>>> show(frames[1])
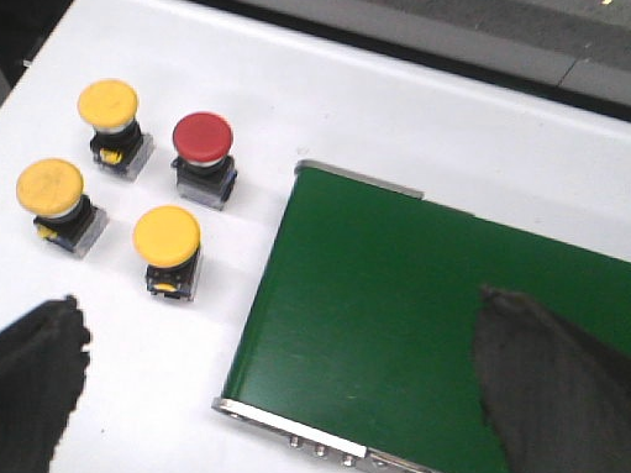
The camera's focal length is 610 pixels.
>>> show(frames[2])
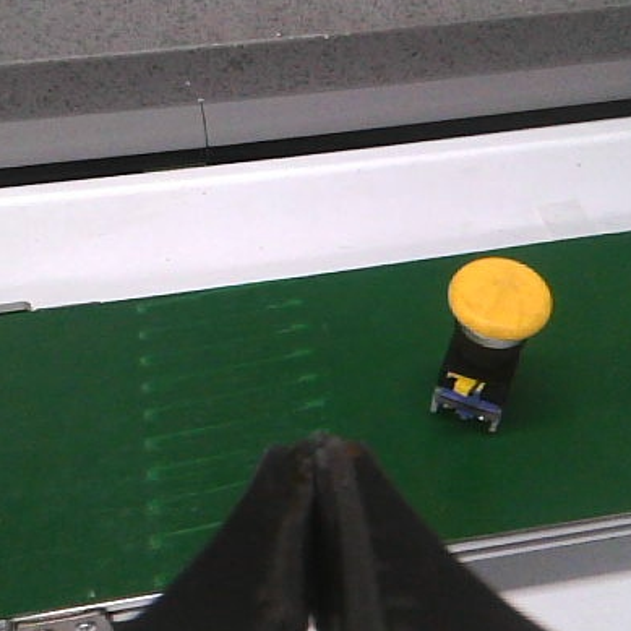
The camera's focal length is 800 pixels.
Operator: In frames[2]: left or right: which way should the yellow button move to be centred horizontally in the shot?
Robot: left
